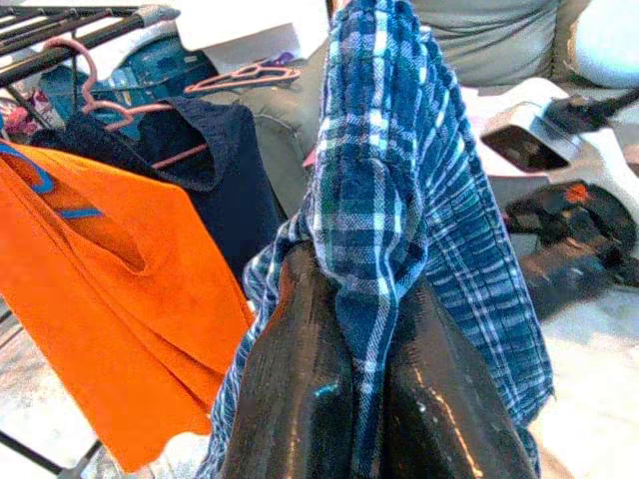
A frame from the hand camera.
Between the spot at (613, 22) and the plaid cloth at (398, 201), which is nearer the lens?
The plaid cloth at (398, 201).

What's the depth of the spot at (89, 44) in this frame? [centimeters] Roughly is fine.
Roughly 52 cm.

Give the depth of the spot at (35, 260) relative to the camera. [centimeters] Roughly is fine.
Roughly 48 cm.

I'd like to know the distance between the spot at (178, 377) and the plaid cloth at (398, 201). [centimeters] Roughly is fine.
Roughly 65 cm.

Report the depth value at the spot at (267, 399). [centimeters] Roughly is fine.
Roughly 6 cm.

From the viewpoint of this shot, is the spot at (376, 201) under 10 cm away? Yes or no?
Yes.

